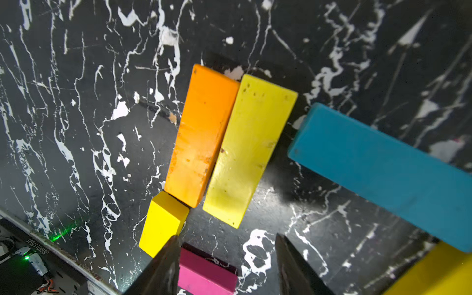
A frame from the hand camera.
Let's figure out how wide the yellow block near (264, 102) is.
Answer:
0.029 m
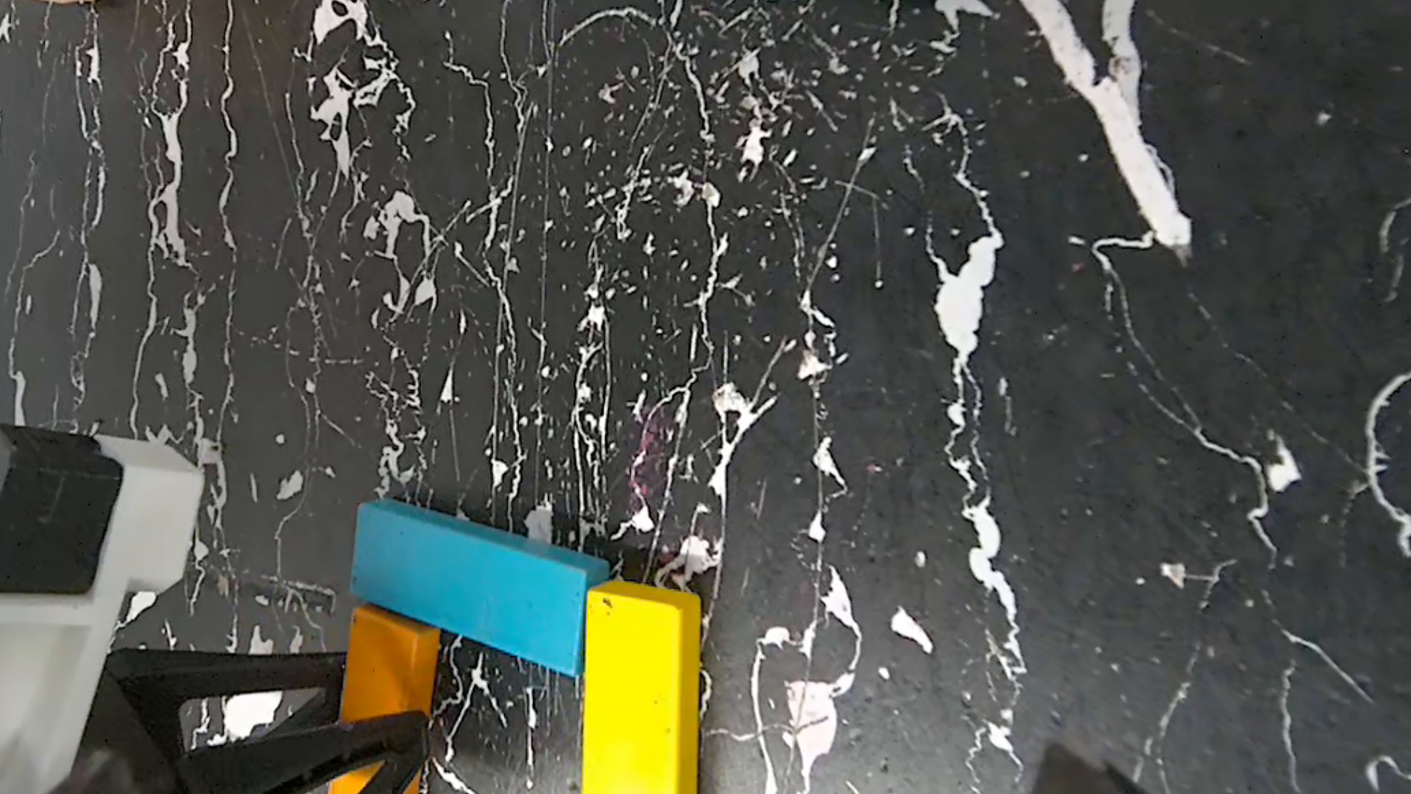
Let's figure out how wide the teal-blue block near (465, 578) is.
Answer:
0.033 m
